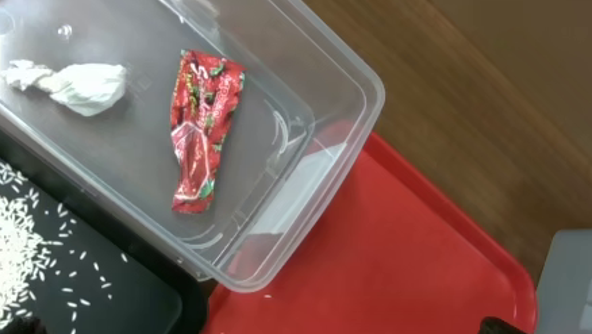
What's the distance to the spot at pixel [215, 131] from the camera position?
34.9 centimetres
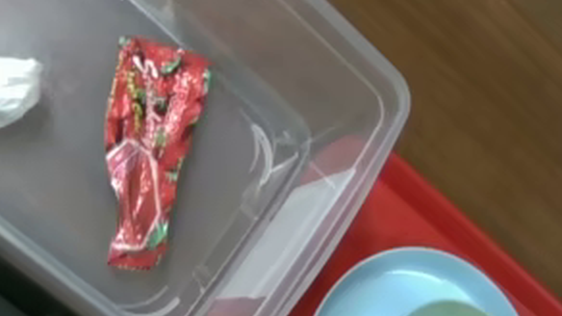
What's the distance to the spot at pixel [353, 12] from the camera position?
47.0 centimetres
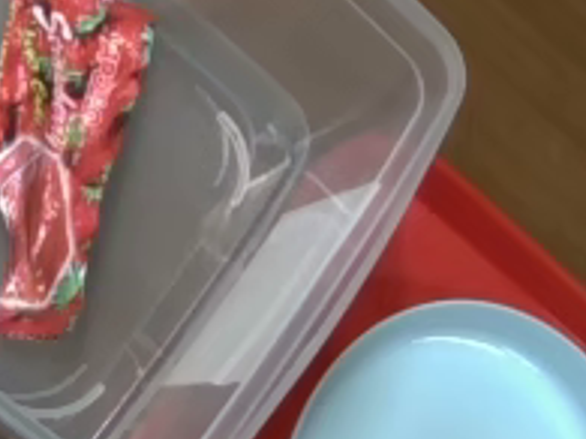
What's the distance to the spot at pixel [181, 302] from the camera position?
36.8 centimetres
